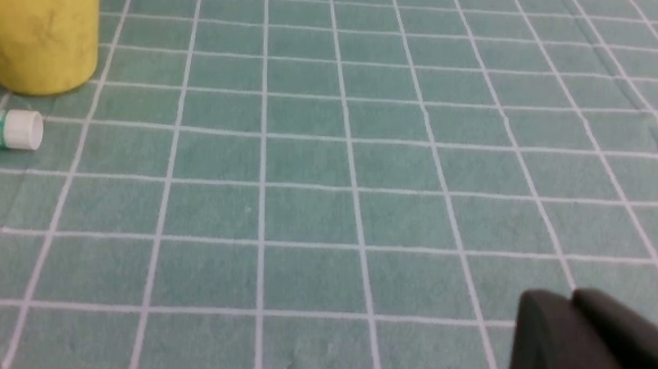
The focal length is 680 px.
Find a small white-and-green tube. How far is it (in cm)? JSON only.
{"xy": [7, 128], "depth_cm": 32.7}
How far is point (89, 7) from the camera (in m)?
0.375
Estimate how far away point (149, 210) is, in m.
0.314
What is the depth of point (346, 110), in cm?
38.2
